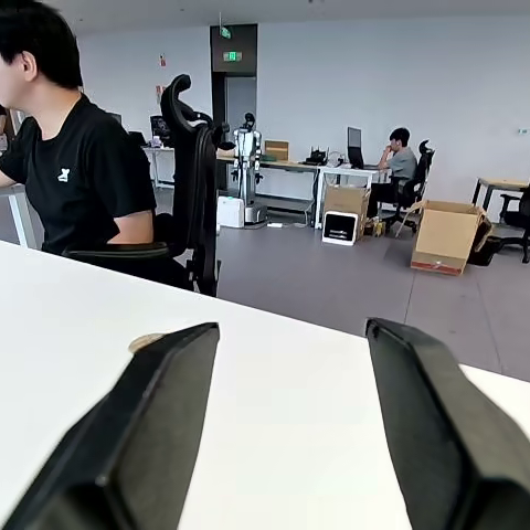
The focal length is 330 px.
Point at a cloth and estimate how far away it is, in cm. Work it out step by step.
Pixel: (84, 177)
Edges: (30, 200), (136, 143)
Span in pixels = √((136 - 30)² + (200 - 143)²) = 120 px
True span ≈ 32.0 cm
Distance = focal length · true span / span in pixels = 330 · 32.0 / 120 = 88.0 cm
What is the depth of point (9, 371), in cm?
31.3
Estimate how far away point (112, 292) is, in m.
0.473
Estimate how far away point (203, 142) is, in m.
0.894
